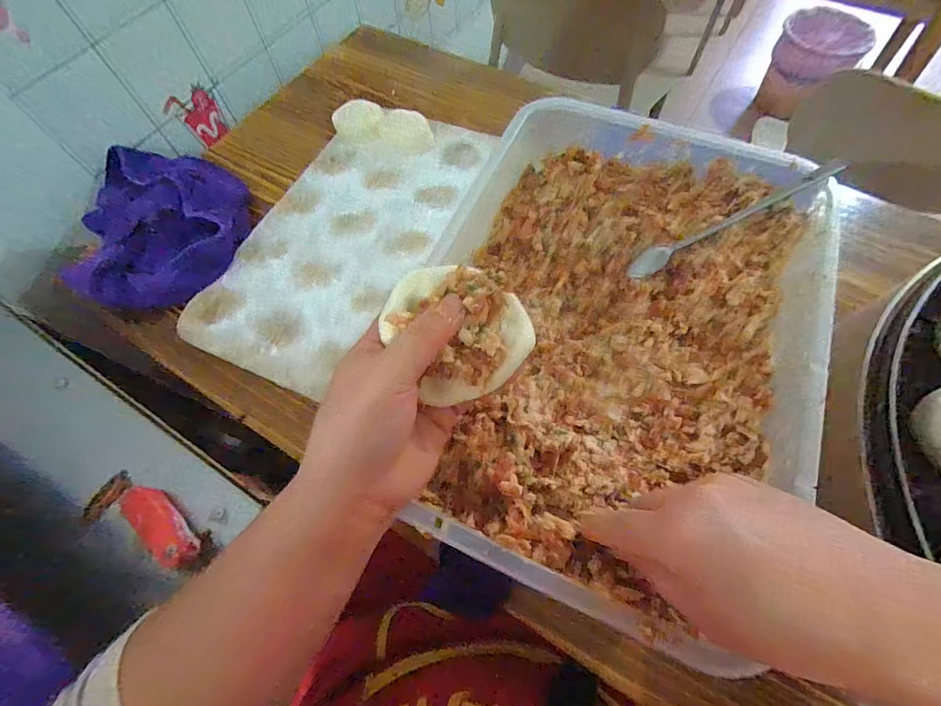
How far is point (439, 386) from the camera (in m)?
0.205
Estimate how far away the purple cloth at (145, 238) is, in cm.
46.2
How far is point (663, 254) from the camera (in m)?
0.336
